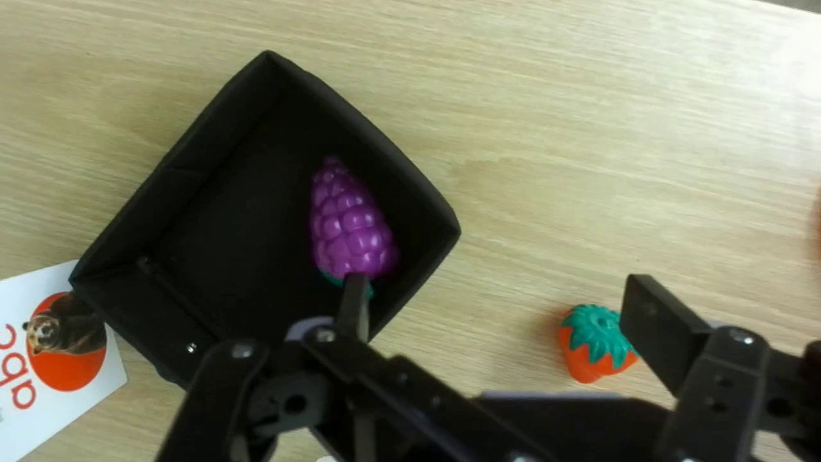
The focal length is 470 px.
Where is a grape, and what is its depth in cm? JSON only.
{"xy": [353, 224], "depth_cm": 25.8}
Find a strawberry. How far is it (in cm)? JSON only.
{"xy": [592, 344], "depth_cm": 26.5}
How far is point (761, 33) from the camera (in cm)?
27.5
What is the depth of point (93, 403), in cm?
29.2
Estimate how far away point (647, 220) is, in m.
0.293
